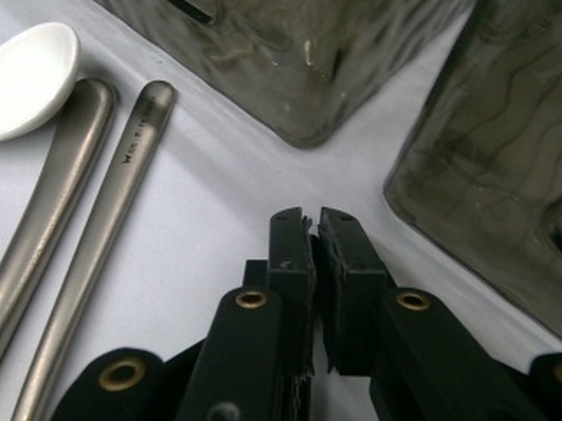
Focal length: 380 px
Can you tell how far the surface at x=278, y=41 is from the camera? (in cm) 9.7 cm.
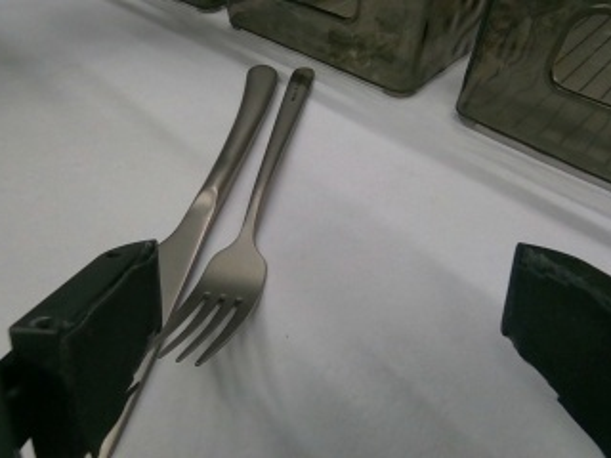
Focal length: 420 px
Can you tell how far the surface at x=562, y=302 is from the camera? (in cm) 7.9 cm.
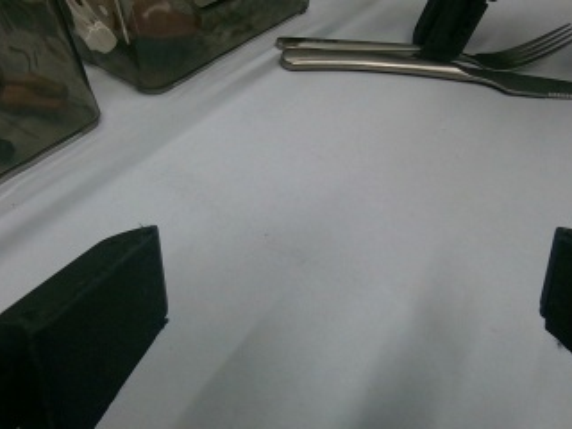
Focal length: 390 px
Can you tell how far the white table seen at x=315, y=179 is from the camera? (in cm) 17.3 cm.
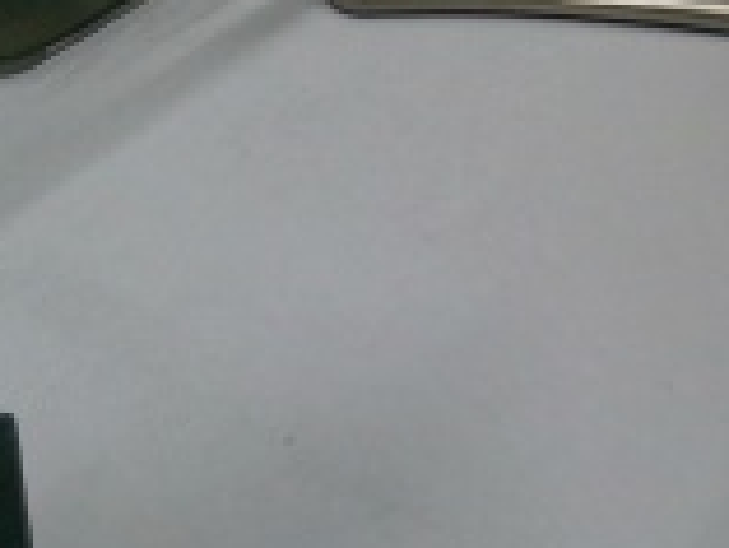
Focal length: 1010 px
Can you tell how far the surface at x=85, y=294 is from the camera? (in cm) 16.9 cm.
